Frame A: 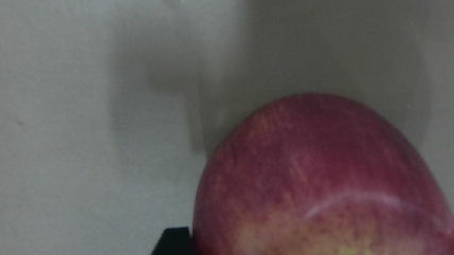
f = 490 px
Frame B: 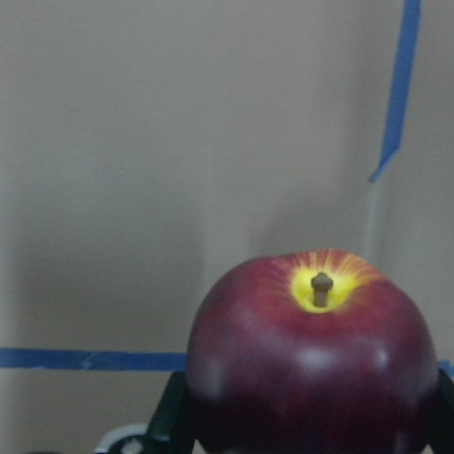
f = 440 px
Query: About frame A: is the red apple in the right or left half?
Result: Right.
